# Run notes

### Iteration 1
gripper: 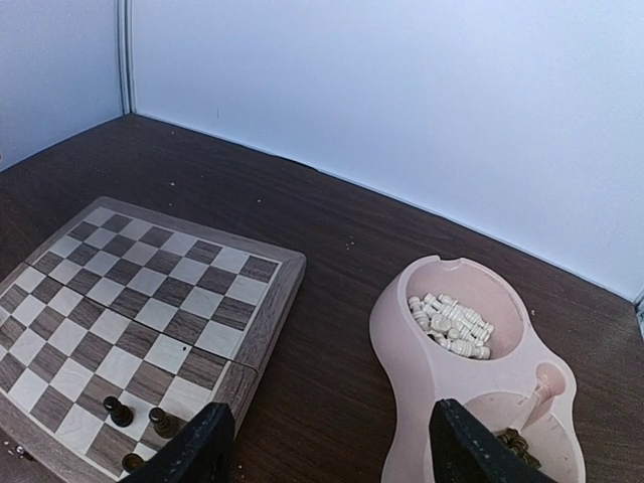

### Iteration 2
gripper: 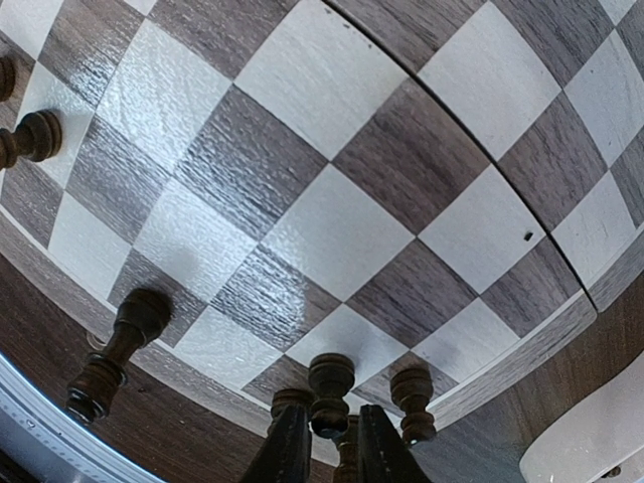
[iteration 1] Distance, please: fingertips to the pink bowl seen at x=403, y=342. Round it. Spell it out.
nineteen centimetres
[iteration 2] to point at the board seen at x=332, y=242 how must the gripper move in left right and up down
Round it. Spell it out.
left zero centimetres, up five centimetres
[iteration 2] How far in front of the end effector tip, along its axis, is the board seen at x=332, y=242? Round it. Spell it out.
two centimetres
